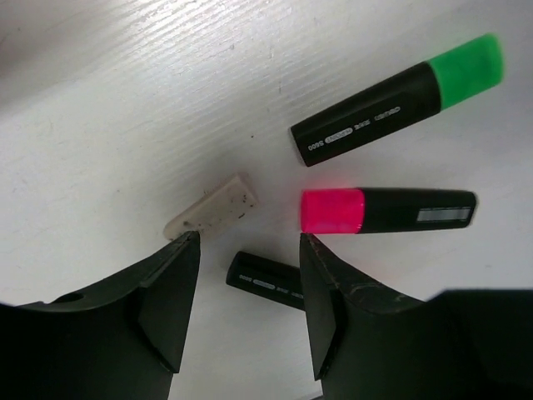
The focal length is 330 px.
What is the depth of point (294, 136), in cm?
16.8
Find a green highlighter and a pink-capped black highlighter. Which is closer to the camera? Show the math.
Green highlighter: pixel (437, 83), depth: about 15.5 cm
Pink-capped black highlighter: pixel (360, 210), depth: about 18.1 cm
Depths: 15.5 < 18.1
Answer: green highlighter
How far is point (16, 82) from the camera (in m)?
0.154
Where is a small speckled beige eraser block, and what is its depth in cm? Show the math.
Position in the image: (234, 199)
Opposite edges: (200, 199), (223, 229)
Size in pixels = sqrt((223 - 200)^2 + (229 - 199)^2) = 38 px
True size: about 2.1 cm
Depth = focal length * true size / size in pixels = 330 * 2.1 / 38 = 18.2 cm
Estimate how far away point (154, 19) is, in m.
0.148
